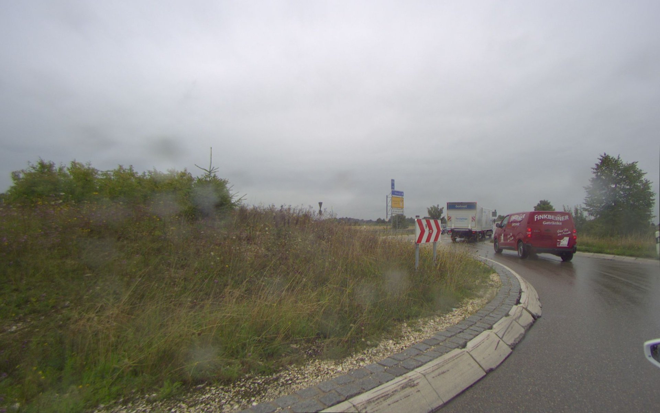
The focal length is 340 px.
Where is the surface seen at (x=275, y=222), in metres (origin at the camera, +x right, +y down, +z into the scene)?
(-1.50, 0.35, 8.99)

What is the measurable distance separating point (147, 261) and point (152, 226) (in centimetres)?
166

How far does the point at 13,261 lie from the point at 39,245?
1.33 ft

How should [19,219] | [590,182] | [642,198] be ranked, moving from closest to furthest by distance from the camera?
1. [19,219]
2. [642,198]
3. [590,182]

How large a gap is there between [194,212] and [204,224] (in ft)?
1.85

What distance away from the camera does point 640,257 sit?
44.8ft

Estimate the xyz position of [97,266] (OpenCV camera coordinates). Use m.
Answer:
(-3.53, 0.83, 5.09)

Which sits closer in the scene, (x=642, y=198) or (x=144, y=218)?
(x=144, y=218)

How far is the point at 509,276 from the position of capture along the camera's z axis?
24.1 feet

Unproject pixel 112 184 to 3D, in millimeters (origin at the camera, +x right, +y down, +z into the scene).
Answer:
(-6478, -674, 9972)

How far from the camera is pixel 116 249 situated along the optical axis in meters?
5.54

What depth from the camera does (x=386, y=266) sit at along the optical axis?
7.28 meters

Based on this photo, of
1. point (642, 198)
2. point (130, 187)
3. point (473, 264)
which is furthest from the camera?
point (642, 198)

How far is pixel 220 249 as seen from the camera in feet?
19.0

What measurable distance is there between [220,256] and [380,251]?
3.68 meters

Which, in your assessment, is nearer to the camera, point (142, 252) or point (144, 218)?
point (142, 252)

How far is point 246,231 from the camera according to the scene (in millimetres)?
7450

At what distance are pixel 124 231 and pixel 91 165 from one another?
218 inches

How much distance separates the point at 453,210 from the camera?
30427 millimetres

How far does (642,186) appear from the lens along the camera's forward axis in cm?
2256

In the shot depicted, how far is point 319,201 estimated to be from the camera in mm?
37137

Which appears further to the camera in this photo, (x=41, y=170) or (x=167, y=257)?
(x=41, y=170)

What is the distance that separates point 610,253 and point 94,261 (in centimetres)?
1884
